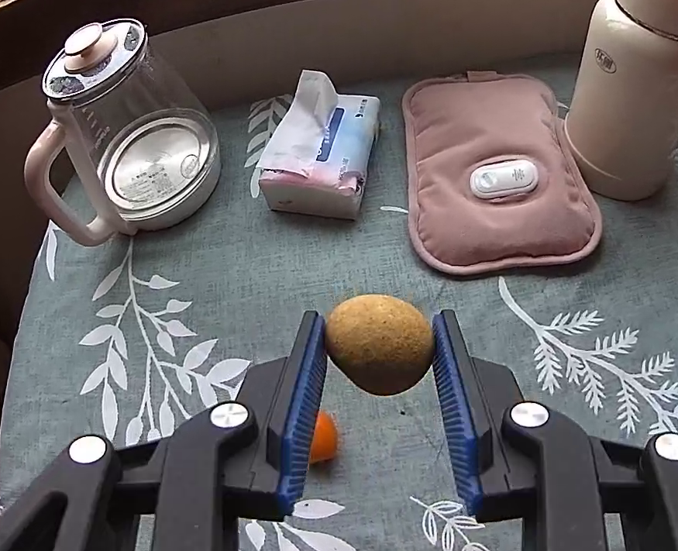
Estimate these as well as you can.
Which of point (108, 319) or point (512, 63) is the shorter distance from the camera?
Point (108, 319)
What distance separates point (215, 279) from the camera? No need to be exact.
~17 inches
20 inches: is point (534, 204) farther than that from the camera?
Nope
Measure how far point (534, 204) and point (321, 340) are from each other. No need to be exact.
~13 inches
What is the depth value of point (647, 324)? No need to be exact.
~13 inches
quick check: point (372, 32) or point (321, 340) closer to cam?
Point (321, 340)
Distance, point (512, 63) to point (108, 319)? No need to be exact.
~22 inches
